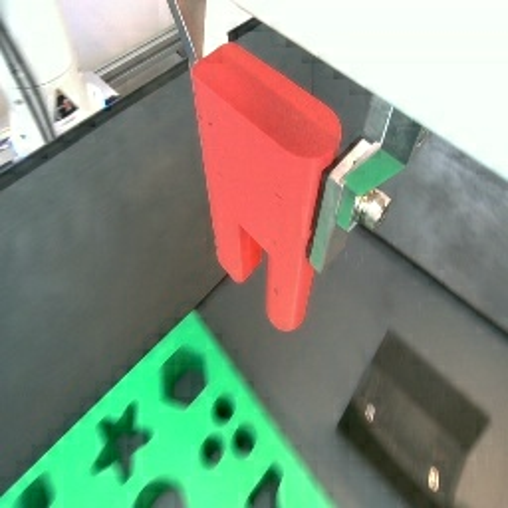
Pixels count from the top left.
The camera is 37.1 centimetres above the table.
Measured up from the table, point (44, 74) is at 16.2 centimetres.
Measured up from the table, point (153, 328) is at 2.3 centimetres.
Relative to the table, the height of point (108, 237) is 10.1 centimetres.
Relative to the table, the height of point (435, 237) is 3.8 centimetres.
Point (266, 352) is 0.0 centimetres above the table.
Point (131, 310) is 4.7 centimetres above the table.
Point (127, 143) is 14.6 centimetres above the table.
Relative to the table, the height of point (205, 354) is 5.0 centimetres.
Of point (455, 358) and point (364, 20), point (455, 358) is lower.
